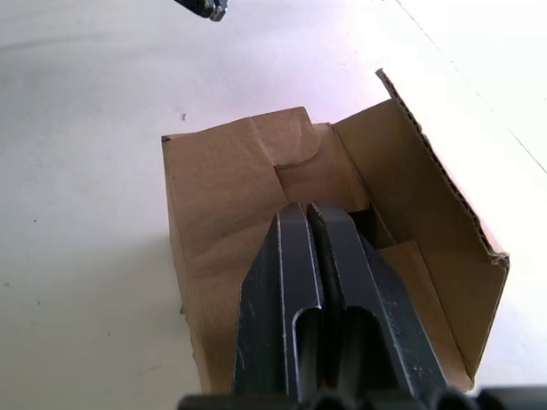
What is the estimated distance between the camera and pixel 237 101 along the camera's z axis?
0.731 feet

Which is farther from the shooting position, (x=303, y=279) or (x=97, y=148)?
(x=97, y=148)

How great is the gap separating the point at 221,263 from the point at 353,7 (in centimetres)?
30.2

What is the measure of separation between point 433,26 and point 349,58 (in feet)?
0.355

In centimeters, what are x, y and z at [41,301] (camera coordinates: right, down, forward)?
(-9.7, 4.0, 14.5)

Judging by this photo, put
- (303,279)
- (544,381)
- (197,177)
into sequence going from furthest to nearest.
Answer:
(544,381)
(197,177)
(303,279)

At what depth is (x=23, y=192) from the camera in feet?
0.563

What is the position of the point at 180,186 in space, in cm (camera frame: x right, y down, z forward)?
(-2.9, -0.6, 11.0)

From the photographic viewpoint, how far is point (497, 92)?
0.869 ft

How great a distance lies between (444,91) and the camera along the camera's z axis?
0.258 m

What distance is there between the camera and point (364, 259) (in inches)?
2.80

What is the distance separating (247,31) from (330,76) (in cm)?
7.7

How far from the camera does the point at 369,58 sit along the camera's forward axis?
26.9cm

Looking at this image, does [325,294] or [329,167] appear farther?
[329,167]

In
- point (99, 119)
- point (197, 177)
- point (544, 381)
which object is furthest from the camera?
point (99, 119)

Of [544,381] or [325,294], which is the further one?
[544,381]

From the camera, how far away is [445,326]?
3.44 inches

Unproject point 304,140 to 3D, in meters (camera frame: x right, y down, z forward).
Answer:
(0.011, -0.023, 0.120)

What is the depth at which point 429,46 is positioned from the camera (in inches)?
11.38

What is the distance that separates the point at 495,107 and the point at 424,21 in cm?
11.3

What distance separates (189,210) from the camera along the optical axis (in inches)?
4.17

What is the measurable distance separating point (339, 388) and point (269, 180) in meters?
0.062

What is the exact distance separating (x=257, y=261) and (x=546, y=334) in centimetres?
16.6
